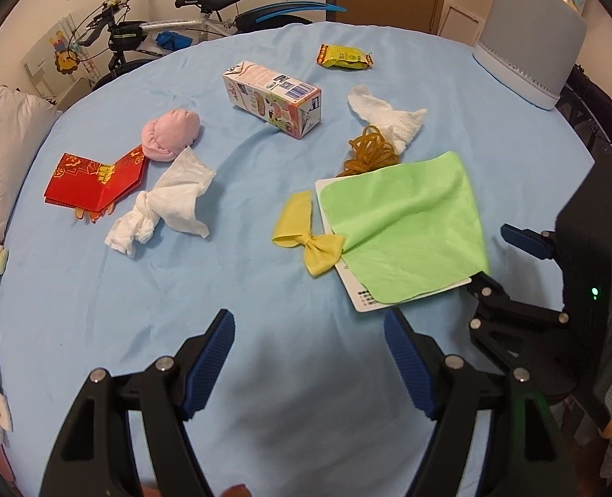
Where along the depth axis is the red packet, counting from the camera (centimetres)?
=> 24.2 cm.
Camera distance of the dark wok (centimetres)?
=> No dark wok in view, so I can't say.
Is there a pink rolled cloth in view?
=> Yes.
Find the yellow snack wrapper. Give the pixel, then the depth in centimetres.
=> 343,57, 29.4 cm
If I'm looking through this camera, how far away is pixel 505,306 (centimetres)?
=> 11.9 cm.
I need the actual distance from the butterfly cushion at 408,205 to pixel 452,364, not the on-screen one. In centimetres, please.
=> I can't tell, because I don't see any butterfly cushion.
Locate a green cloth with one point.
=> 406,223
